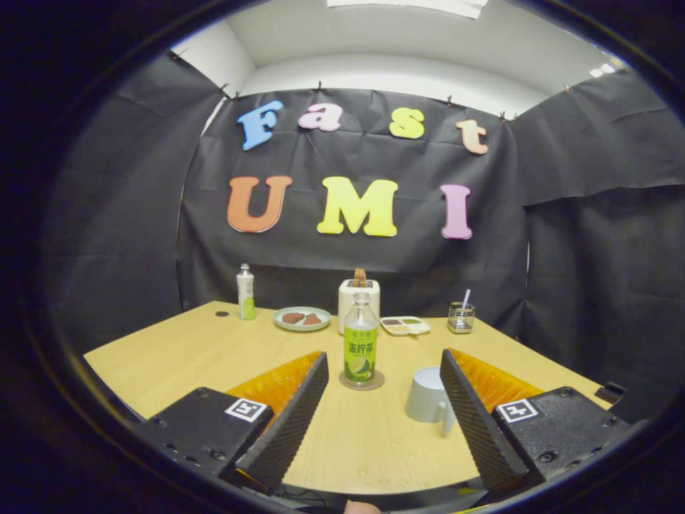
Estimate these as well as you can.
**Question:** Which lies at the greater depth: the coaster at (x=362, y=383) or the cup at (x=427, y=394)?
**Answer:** The coaster

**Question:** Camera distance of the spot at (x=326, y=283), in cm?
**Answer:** 95.9 centimeters

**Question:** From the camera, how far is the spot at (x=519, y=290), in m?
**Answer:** 0.886 meters

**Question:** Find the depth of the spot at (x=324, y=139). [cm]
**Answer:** 100.6 centimeters

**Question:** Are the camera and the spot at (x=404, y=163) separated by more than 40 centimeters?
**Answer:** Yes

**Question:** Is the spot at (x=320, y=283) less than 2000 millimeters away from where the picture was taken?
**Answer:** Yes

